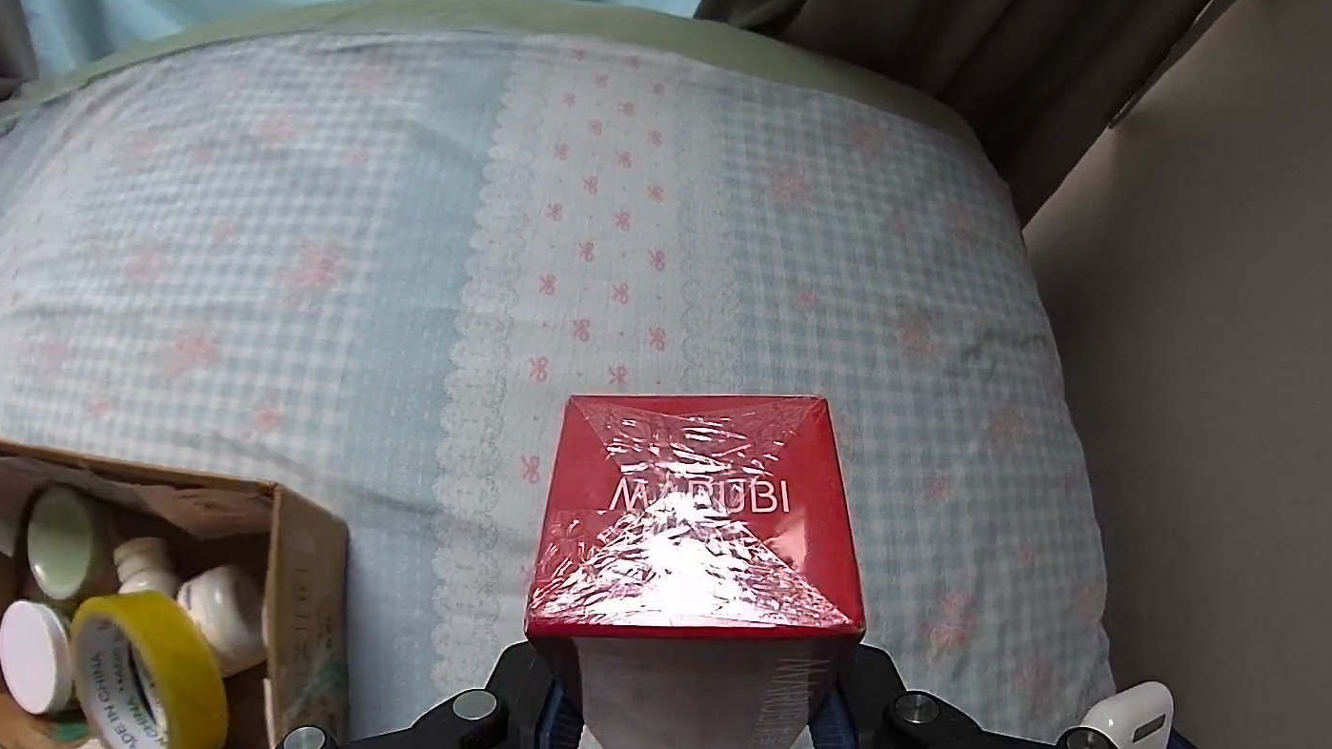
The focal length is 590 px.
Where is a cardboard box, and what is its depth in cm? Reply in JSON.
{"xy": [281, 538], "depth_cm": 19.5}
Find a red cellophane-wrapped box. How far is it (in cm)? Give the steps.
Position in the image: (695, 598)
Opposite edges: (531, 585), (860, 587)
Size in the image = sqrt((860 - 531)**2 + (587 - 585)**2) = 329 px
Real size ~ 4.0 cm
Distance from the camera = focal length * real size / size in the image = 590 * 4.0 / 329 = 7.2 cm
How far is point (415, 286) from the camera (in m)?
0.336
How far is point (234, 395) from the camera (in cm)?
28.2
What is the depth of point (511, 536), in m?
0.312
